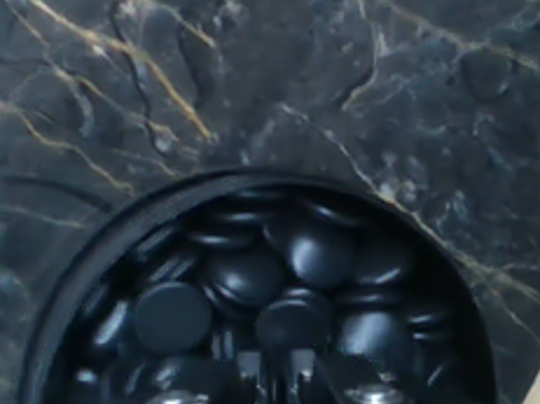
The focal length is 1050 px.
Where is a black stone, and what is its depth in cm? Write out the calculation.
Pixel: (171, 321)
Edges: (134, 319), (209, 319)
Size in the image = 209 - 134 = 75 px
Physical size ~ 1.9 cm
Depth = focal length * physical size / size in the image = 1050 * 1.9 / 75 = 26.6 cm
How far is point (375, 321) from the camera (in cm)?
29.1
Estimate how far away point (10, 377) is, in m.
0.304
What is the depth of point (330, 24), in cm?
33.6
